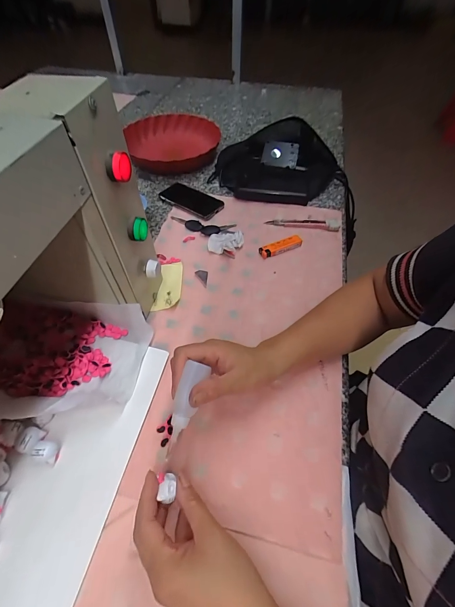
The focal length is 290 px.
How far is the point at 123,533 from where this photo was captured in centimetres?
29.1

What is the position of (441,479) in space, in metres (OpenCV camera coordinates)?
(0.157, 0.129, 0.211)

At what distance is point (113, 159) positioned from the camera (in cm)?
27.5

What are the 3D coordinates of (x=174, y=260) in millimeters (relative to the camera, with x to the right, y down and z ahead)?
(-95, -76, 516)

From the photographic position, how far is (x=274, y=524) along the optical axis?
0.293 m

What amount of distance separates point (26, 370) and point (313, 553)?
379 millimetres

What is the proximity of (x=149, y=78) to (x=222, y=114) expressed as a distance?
52.1cm

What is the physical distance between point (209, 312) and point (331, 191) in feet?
1.401

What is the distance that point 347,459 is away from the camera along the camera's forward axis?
0.331m

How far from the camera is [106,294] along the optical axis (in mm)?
359

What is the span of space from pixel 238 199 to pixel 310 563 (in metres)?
0.596

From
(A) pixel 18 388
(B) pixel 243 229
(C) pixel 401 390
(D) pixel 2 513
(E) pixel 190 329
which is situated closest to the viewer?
(C) pixel 401 390

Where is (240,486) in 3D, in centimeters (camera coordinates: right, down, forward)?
(1.4, 19.9, 31.2)

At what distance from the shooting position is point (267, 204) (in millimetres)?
617

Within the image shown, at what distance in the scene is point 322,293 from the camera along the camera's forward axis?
0.482 m

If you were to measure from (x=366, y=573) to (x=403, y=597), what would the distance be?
33 mm

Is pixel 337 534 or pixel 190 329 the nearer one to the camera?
pixel 337 534

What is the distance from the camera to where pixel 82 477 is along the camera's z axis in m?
0.313

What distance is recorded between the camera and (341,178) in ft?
2.263

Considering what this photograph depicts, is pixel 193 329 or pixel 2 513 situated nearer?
pixel 2 513

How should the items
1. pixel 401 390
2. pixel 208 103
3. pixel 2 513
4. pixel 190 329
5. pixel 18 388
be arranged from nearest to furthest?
pixel 401 390 < pixel 2 513 < pixel 18 388 < pixel 190 329 < pixel 208 103

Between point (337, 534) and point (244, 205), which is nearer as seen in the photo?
point (337, 534)

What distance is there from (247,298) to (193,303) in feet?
0.286
